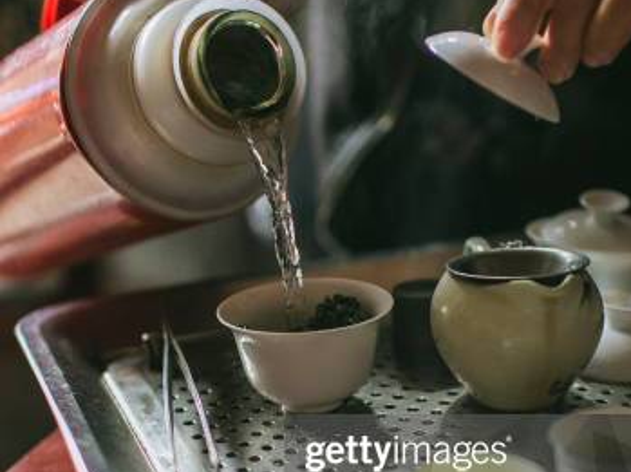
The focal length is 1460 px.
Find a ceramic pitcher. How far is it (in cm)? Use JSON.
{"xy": [516, 322], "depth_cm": 71.9}
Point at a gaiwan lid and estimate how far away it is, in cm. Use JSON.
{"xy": [597, 226], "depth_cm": 90.7}
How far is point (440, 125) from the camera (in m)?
1.20
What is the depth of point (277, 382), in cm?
74.8
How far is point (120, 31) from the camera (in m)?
0.78
